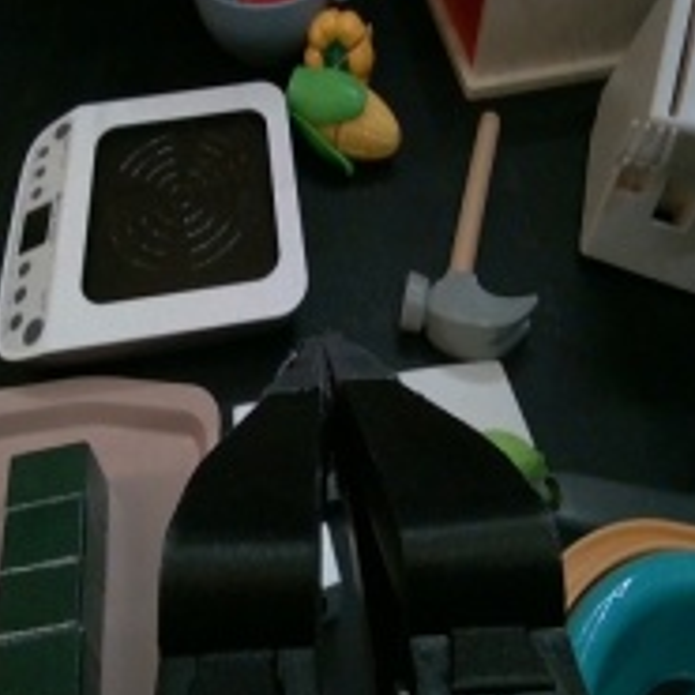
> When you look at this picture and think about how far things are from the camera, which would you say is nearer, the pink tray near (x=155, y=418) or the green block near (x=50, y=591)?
green block
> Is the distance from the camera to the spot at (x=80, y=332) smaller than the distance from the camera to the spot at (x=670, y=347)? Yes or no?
yes
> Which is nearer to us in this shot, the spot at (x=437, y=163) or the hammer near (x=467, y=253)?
hammer near (x=467, y=253)
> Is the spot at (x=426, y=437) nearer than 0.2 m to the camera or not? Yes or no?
yes
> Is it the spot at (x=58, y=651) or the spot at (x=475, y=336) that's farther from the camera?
spot at (x=475, y=336)
